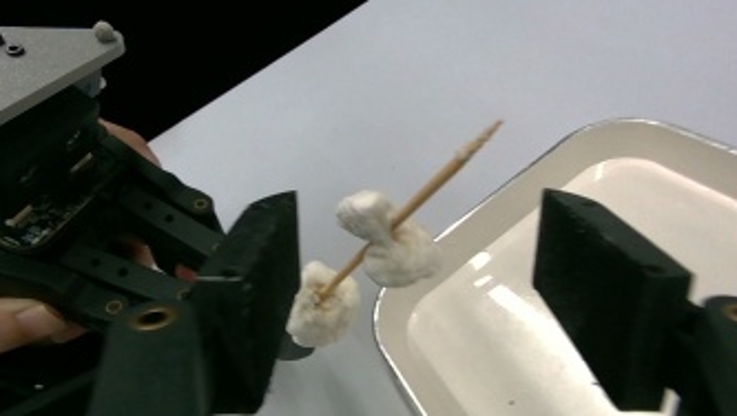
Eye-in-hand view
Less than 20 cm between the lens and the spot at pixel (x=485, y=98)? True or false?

false

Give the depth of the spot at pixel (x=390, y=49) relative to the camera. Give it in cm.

Roughly 39.2 cm from the viewpoint.

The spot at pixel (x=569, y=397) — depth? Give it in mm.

It's roughly 162 mm from the lens.

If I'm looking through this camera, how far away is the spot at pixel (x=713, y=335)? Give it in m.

Around 0.061 m.

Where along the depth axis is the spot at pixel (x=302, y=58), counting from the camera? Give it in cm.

Close to 45.7 cm.

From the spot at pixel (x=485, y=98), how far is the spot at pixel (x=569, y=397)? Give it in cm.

Roughly 18.6 cm.

